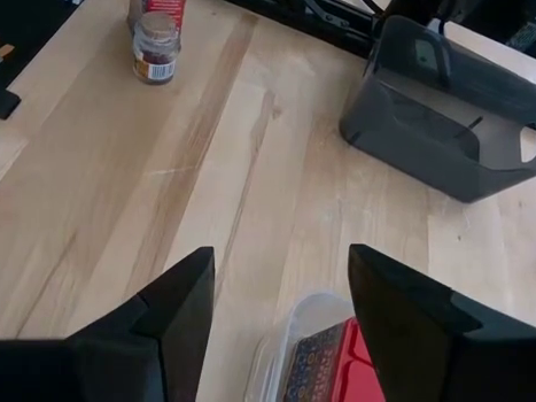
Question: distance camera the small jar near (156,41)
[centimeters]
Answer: 33 centimeters

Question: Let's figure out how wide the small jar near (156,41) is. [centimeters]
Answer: 4 centimeters

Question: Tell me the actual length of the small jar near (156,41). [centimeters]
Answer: 6 centimeters

